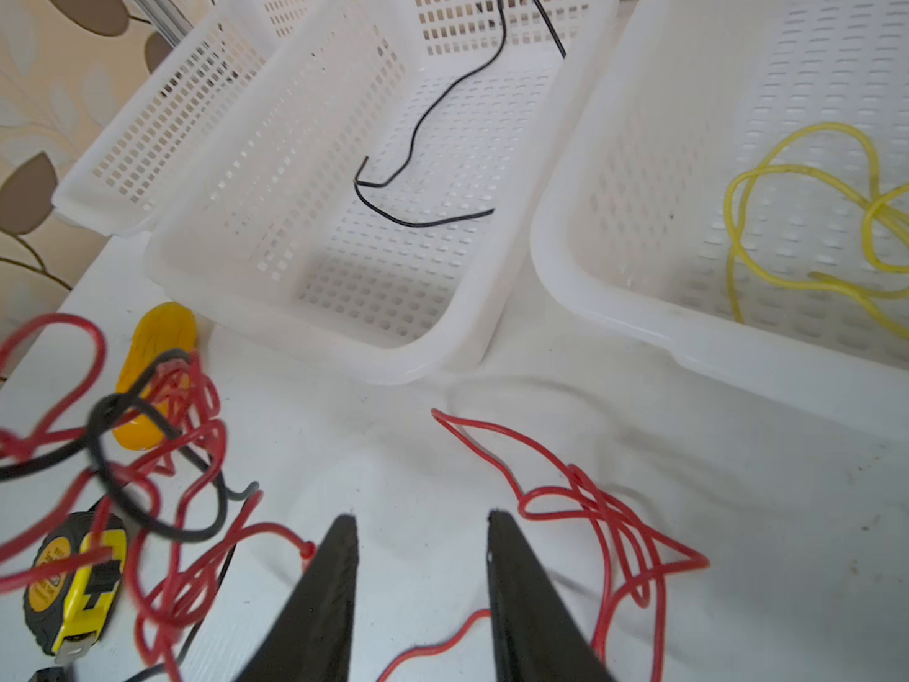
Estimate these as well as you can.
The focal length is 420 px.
Suppose the tape measure seen at (x=69, y=600) gets bumped rightward in the photo. Does that move it toward the centre?
yes
To move the tape measure seen at (x=69, y=600) to the centre of the picture, should it be slid left or right?
right
Should the camera swing right or left to carry the white perforated plastic basket seen at (x=776, y=36) away from the centre of the view?
left
If the two vertical halves of the frame changed places, would the part of the white perforated plastic basket seen at (x=776, y=36) be found to the left of the centre line?
yes
